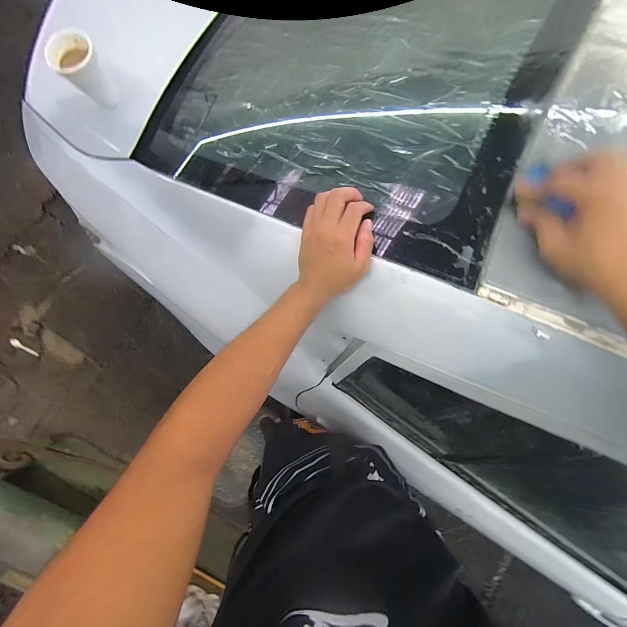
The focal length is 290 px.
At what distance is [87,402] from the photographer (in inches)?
58.15

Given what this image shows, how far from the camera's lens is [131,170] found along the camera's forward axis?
0.520m

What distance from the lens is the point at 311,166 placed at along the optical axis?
1.413 ft

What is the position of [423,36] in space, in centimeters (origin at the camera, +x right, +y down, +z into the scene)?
(16.5, -41.5, 42.9)

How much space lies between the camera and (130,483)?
20.7cm

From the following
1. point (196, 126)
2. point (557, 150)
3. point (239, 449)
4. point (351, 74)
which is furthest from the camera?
point (239, 449)

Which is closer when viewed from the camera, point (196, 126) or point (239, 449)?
point (196, 126)

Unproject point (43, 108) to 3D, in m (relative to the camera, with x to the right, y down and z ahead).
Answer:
(-0.524, -0.397, 0.555)

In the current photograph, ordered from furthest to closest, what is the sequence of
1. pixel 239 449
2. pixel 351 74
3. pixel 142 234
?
pixel 239 449, pixel 142 234, pixel 351 74

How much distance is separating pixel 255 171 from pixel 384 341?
1.122 ft

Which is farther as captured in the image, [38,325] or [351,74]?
[38,325]

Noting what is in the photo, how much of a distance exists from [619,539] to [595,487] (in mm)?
112

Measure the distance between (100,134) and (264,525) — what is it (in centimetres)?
72.9

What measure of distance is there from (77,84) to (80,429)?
1558mm

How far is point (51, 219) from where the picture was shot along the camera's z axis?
4.772 ft

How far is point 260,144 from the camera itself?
46.9 cm

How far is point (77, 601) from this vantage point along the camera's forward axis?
0.151 meters

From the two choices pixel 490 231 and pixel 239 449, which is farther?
pixel 239 449

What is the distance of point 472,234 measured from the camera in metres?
0.357

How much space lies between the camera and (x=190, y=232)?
0.533 m

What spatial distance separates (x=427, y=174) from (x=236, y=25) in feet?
1.631

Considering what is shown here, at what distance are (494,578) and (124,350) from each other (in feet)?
7.707

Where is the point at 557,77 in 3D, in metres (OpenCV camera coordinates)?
(0.312, -0.302, 0.367)
